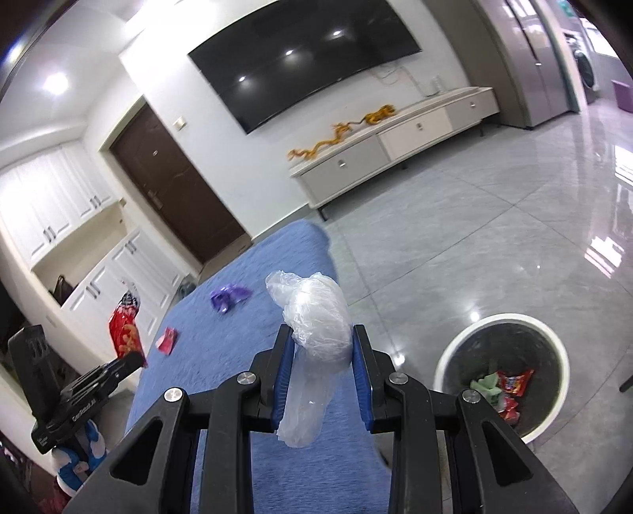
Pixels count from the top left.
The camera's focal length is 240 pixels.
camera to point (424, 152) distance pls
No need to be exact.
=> It's roughly 67 inches from the lens.
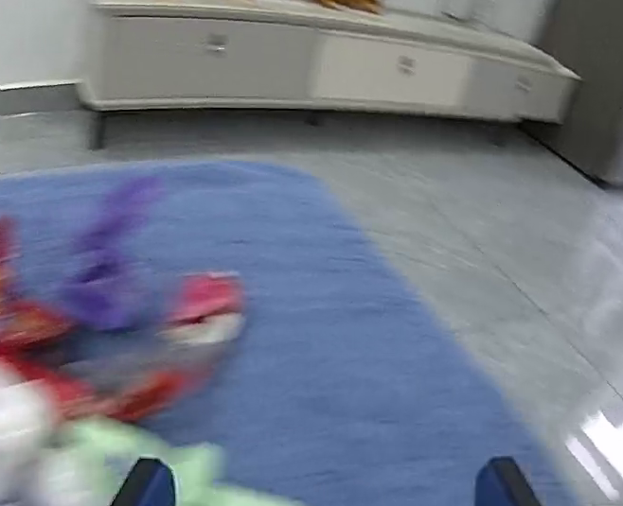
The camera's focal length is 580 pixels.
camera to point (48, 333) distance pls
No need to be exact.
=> It's roughly 11 inches from the lens.
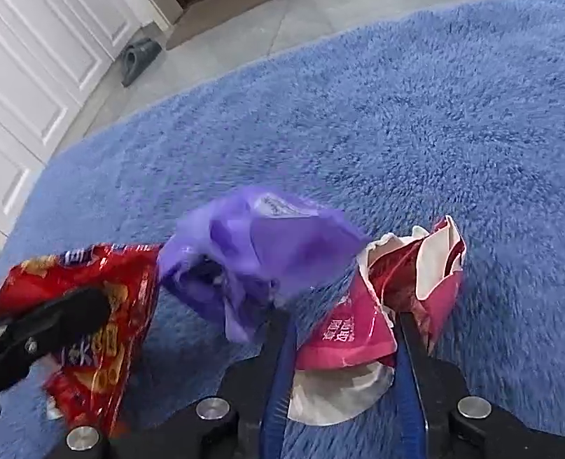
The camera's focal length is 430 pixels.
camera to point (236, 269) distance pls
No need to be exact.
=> It's roughly 6 inches from the lens.
